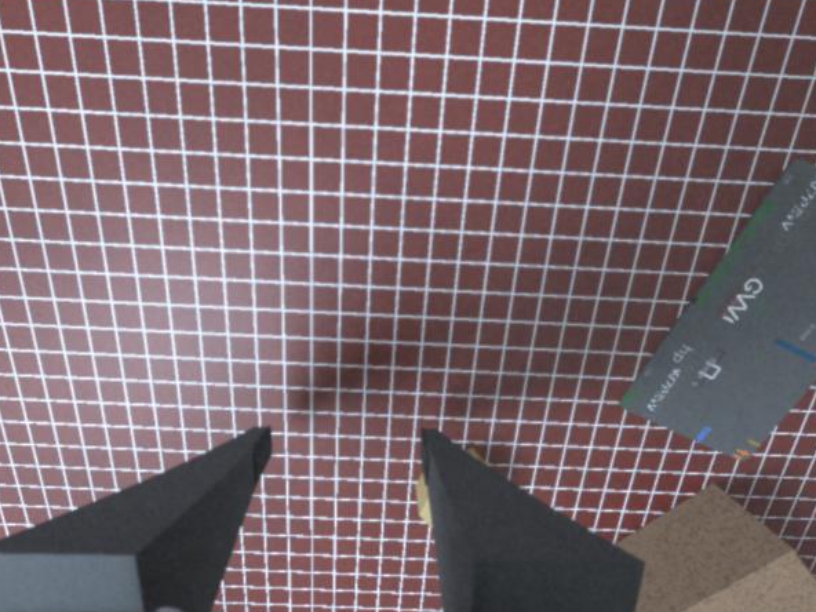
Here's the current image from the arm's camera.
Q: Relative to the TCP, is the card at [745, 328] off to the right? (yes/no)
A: Yes.
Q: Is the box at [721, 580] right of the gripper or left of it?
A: Right.
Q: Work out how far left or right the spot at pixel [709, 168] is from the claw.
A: Right by 4.1 in.
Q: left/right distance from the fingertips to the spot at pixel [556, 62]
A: Right by 2.2 in.
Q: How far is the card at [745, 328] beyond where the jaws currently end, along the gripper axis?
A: Approx. 0.4 in.
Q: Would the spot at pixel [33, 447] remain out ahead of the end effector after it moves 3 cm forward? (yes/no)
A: No.
